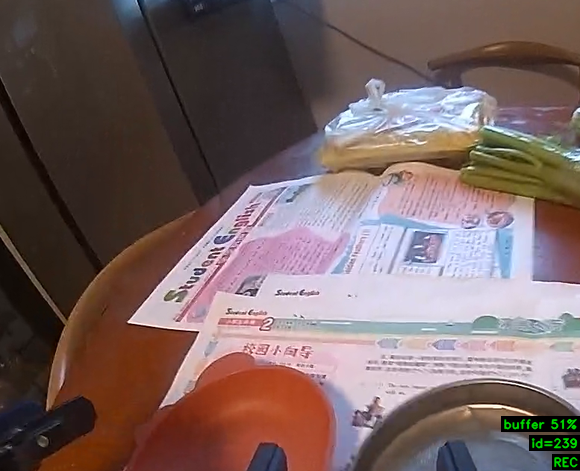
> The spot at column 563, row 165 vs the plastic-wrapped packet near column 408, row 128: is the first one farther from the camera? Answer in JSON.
{"answer": false}
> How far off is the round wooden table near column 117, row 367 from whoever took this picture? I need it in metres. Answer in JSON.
{"answer_m": 0.403}
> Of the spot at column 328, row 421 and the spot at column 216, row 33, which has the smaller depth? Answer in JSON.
{"answer": "spot at column 328, row 421"}
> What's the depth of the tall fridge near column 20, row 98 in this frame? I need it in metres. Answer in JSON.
{"answer_m": 0.999}
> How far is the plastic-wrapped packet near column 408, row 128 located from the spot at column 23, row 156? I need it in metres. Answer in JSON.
{"answer_m": 1.074}
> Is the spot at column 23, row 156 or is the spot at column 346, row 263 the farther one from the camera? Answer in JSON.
{"answer": "spot at column 23, row 156"}
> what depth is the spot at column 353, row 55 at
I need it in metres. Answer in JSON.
{"answer_m": 1.339}
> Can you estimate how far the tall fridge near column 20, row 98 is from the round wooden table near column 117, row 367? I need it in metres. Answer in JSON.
{"answer_m": 0.939}
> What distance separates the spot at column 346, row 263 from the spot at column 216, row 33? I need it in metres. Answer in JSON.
{"answer_m": 0.881}
